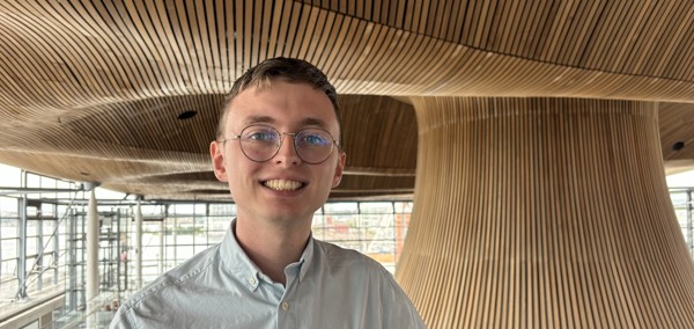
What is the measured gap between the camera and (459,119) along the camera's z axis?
6.22 m

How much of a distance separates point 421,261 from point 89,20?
154 inches

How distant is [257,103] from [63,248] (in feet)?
64.9

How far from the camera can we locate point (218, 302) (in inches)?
50.1

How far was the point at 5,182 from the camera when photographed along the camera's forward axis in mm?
15281

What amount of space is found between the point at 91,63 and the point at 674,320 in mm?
4723

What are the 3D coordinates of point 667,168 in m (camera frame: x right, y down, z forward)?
(6.61, 0.08, 13.63)

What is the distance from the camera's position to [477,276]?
5594 millimetres

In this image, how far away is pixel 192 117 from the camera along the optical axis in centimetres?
1079

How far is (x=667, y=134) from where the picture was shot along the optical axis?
1146 cm

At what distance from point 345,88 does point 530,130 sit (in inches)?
74.1

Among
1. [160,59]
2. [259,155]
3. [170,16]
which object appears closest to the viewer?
[259,155]

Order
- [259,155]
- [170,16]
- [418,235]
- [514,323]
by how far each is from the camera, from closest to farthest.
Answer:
[259,155] → [170,16] → [514,323] → [418,235]

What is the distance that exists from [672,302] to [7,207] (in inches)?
554

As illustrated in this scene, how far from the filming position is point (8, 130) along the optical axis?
6.79m

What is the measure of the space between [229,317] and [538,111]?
495cm

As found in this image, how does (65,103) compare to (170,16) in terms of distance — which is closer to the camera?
(170,16)

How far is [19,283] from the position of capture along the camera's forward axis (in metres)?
15.4

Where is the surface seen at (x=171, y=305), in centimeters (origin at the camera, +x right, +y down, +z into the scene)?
(-33, 27, 126)

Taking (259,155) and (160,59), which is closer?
(259,155)

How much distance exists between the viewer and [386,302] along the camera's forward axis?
1.44 m

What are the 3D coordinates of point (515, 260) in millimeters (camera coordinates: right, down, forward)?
(1397, 792, 5496)
